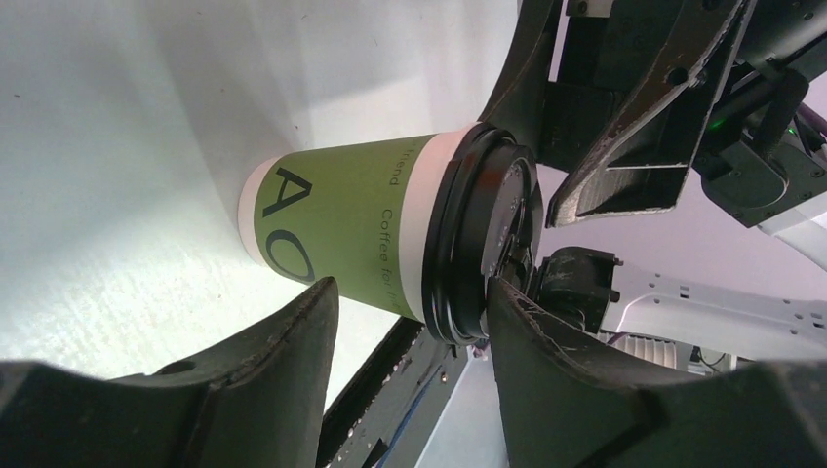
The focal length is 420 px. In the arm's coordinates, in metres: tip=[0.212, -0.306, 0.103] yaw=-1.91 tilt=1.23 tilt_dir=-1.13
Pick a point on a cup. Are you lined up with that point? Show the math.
Cup: pixel (341, 234)
Where the gripper would land if lowered straight down: (387, 282)
Error right in the picture ≈ -0.002 m
Error up in the picture ≈ 0.016 m
Picture right, in the arm's axes = (cos(yaw), sin(yaw)) = (cos(-1.91), sin(-1.91)) = (-0.333, -0.943)
Picture up, in the arm's axes = (-sin(yaw), cos(yaw)) = (0.943, -0.333)
Move = error right × picture right + error up × picture up = -0.002 × (-0.333, -0.943) + 0.016 × (0.943, -0.333) = (0.016, -0.003) m
New position = tip + move = (0.212, -0.306) + (0.016, -0.003) = (0.228, -0.309) m
Length of the move = √(0.016² + (-0.003)²) = 0.016 m
Lined up (within 0.02 m)? 0.016 < 0.02, so yes
